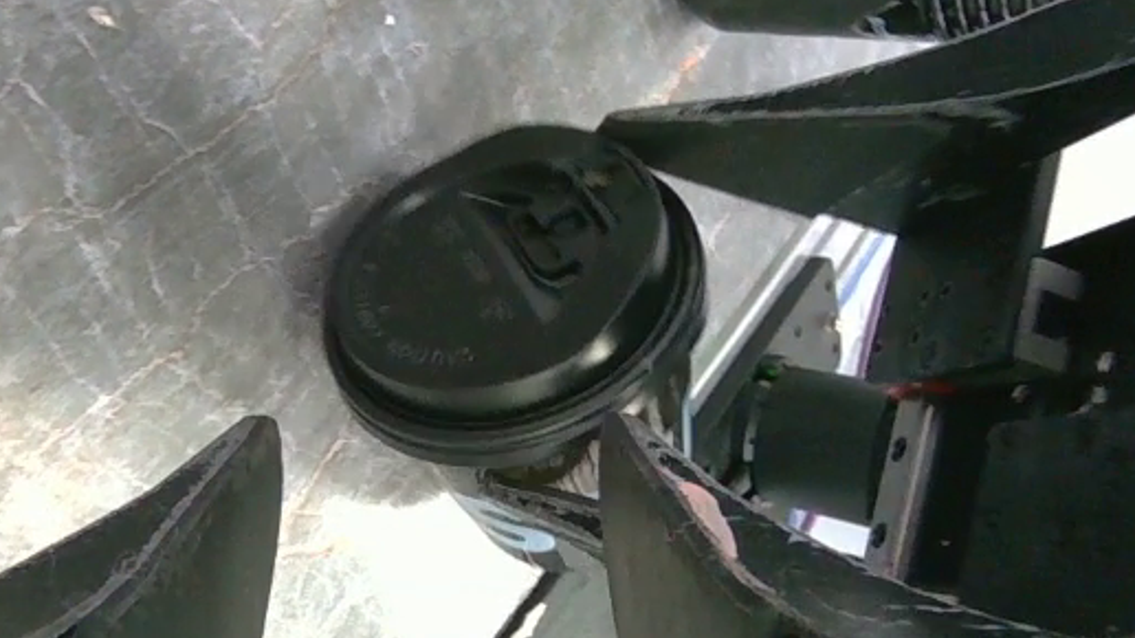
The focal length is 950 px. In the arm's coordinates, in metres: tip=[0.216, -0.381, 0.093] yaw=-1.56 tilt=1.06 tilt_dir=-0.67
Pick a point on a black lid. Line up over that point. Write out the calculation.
Black lid: at (513, 304)
Where the gripper would land: (147, 372)
Error right in the picture ≈ 0.051 m
Error up in the picture ≈ 0.014 m
Picture right, in the arm's axes = (cos(yaw), sin(yaw)) = (cos(-1.56), sin(-1.56)) = (0.011, -1.000)
Picture up, in the arm's axes = (-sin(yaw), cos(yaw)) = (1.000, 0.011)
Move = error right × picture right + error up × picture up = 0.051 × (0.011, -1.000) + 0.014 × (1.000, 0.011) = (0.015, -0.051) m
Target = tip + move = (0.216, -0.381) + (0.015, -0.051) = (0.231, -0.432) m
Length of the move = √(0.015² + (-0.051)²) = 0.053 m
Lined up before the move (within 0.02 m)? 0.053 ≥ 0.02, so no
